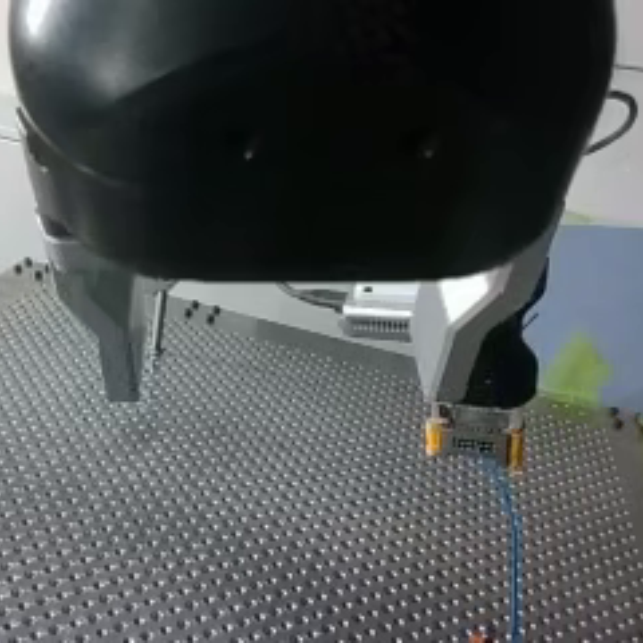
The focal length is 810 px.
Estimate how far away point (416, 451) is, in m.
0.839
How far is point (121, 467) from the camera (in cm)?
74.0
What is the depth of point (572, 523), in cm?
76.6
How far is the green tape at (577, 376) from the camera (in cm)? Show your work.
True span ≈ 7.7 cm
Edge pixels: (566, 400), (593, 344)
Apparent span = √((593 - 566)² + (400 - 344)²) = 62 px
Depth = focal length · true span / apparent span = 810 · 7.7 / 62 = 100.6 cm
